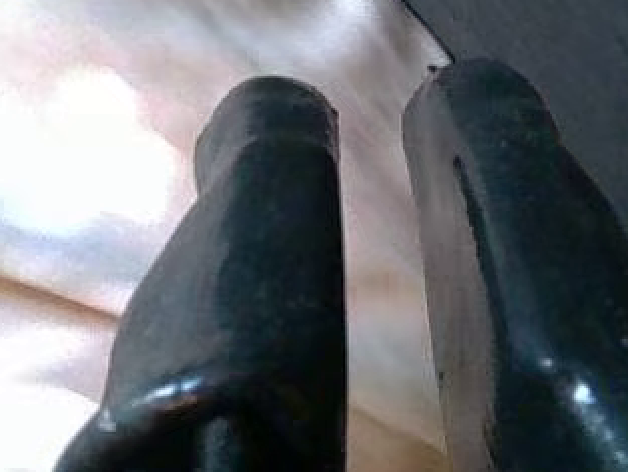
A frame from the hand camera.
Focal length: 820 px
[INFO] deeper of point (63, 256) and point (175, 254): Point (63, 256).
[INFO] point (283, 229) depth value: 65 mm.
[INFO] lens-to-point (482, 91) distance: 83 mm.
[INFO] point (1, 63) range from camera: 189 mm.
